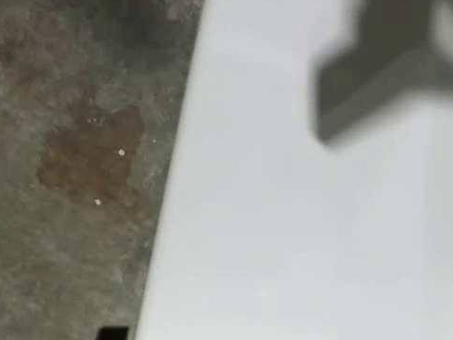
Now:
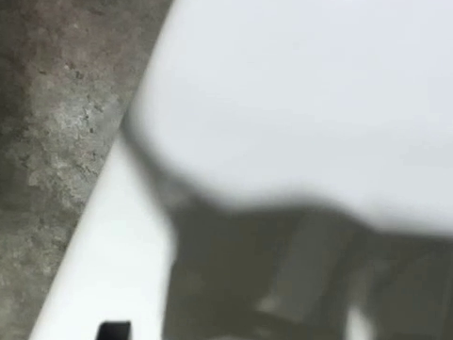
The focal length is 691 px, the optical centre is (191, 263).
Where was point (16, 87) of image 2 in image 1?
out of view
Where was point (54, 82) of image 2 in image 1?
out of view
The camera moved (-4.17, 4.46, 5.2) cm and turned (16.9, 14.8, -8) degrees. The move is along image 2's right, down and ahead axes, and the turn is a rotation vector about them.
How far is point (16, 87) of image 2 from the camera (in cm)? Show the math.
In image 1: out of view, so can't triangulate
Depth ≈ 101.9 cm
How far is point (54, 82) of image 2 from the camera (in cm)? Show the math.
In image 1: out of view, so can't triangulate
Depth ≈ 101.2 cm
